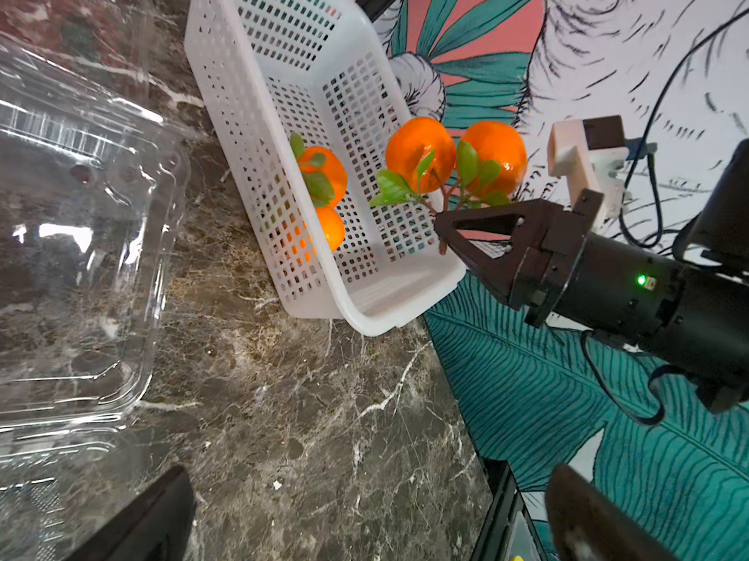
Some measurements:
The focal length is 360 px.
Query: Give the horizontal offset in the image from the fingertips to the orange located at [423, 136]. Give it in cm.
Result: right: 4.6
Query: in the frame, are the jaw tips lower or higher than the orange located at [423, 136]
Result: lower
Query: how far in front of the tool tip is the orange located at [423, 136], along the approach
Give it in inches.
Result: 9.4
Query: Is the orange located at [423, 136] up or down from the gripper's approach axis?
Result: up
